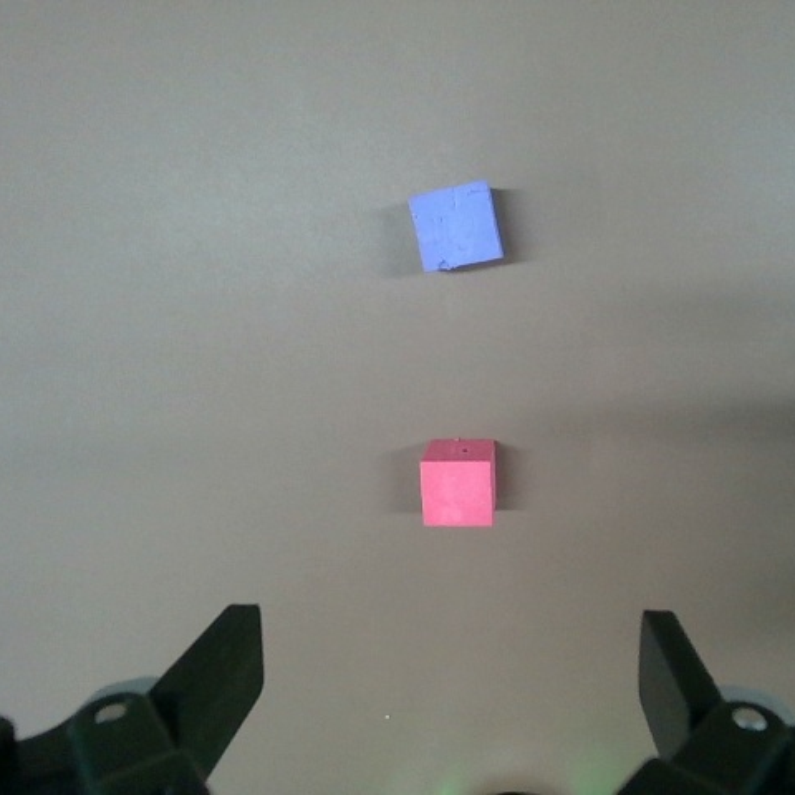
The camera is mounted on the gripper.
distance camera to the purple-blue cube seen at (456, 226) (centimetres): 49.3
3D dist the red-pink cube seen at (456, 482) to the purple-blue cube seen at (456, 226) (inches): 8.2
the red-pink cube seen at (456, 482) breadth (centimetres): 6.5
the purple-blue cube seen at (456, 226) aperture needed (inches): 2.6
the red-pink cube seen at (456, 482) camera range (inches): 21.4
